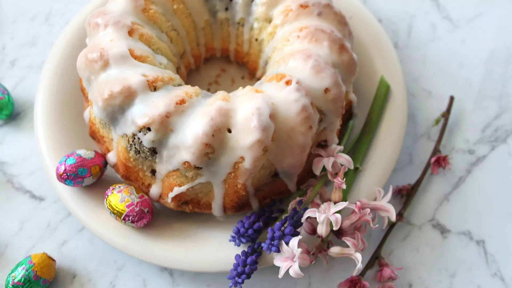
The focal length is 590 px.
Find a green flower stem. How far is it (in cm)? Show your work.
Pixel: (367, 133)
Opposite edges: (342, 200), (385, 80)
Size in pixels = sqrt((385 - 342)^2 + (200 - 80)^2) = 127 px
True size ≈ 9.4 cm
Distance from the camera = focal length * true size / size in pixels = 590 * 9.4 / 127 = 43.7 cm
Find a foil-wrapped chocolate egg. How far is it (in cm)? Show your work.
Pixel: (81, 168)
Opposite edges: (56, 174), (106, 161)
Size in pixels = sqrt((106 - 56)^2 + (174 - 161)^2) = 52 px
True size ≈ 3.6 cm
Distance from the camera = focal length * true size / size in pixels = 590 * 3.6 / 52 = 40.8 cm
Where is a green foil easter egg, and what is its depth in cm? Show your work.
Pixel: (32, 272)
Opposite edges: (5, 283), (56, 263)
Size in pixels = sqrt((56 - 5)^2 + (283 - 263)^2) = 55 px
True size ≈ 3.8 cm
Distance from the camera = focal length * true size / size in pixels = 590 * 3.8 / 55 = 40.8 cm
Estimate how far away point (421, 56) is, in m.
0.508
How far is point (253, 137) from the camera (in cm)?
37.7
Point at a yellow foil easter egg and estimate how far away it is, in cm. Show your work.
Pixel: (128, 205)
Opposite edges: (106, 191), (150, 220)
Size in pixels = sqrt((150 - 106)^2 + (220 - 191)^2) = 53 px
True size ≈ 3.5 cm
Distance from the camera = focal length * true size / size in pixels = 590 * 3.5 / 53 = 39.0 cm
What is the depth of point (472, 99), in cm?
49.1
